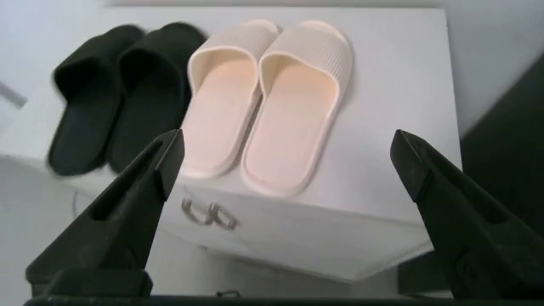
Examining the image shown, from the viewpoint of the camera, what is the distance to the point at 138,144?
363 mm

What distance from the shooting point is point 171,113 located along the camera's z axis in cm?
37.2

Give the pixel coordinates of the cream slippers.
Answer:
[272,101]

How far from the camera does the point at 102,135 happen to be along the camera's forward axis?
37.3cm

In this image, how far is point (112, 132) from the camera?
38.3cm
